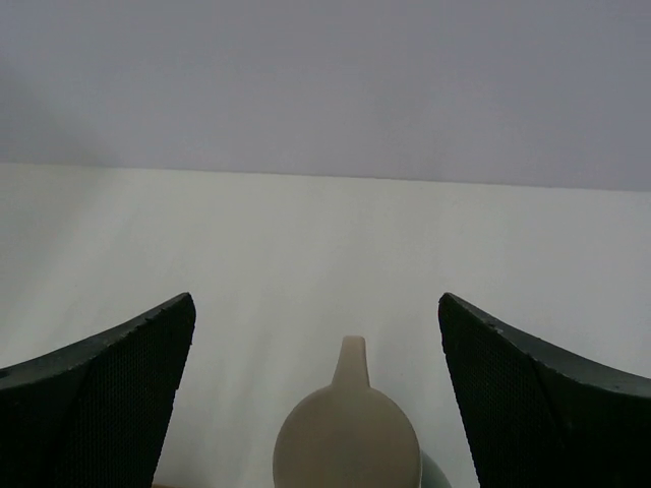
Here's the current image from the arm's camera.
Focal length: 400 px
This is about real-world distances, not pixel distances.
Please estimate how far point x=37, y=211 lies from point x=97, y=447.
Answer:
It's about 24.4in.
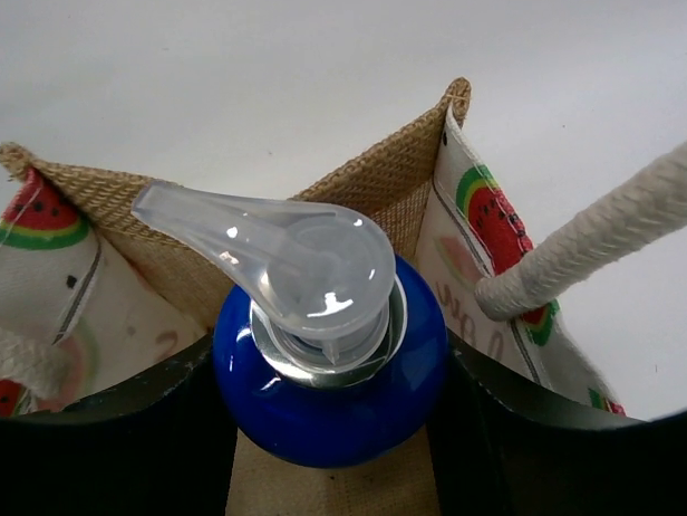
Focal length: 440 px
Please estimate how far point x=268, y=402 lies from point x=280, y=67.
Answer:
It's about 12.1in.
